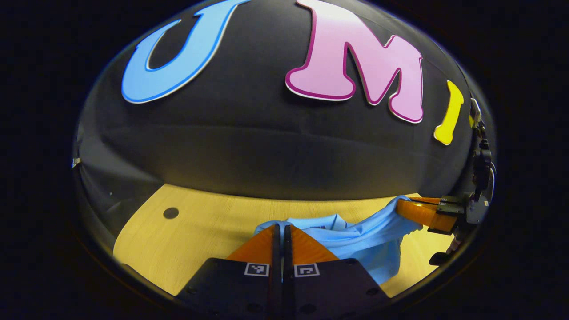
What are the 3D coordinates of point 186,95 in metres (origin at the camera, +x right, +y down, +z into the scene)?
(-0.178, -0.135, 0.177)

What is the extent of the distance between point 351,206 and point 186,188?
53.9cm

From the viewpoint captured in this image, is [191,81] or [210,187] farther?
[210,187]

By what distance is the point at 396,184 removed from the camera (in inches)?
14.33

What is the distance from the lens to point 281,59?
0.165 metres

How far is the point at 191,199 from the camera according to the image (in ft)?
1.161

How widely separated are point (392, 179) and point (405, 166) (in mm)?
64

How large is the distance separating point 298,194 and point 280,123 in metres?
0.225

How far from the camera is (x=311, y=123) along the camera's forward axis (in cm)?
23.6

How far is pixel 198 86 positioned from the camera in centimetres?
17.3

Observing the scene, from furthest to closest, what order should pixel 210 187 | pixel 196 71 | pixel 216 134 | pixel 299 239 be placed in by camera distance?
pixel 210 187 > pixel 216 134 > pixel 196 71 > pixel 299 239

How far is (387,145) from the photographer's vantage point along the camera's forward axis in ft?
0.892

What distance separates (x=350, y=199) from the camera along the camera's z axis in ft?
1.353

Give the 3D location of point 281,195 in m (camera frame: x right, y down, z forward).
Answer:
(-0.017, 0.098, 0.378)

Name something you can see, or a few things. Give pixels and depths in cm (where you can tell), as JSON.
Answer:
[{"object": "wooden table", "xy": [200, 231], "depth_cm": 26.0}, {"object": "light blue shirt", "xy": [355, 242]}]

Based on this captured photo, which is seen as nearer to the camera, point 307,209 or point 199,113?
point 199,113

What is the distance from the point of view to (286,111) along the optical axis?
219mm

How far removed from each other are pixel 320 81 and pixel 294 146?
0.459 feet
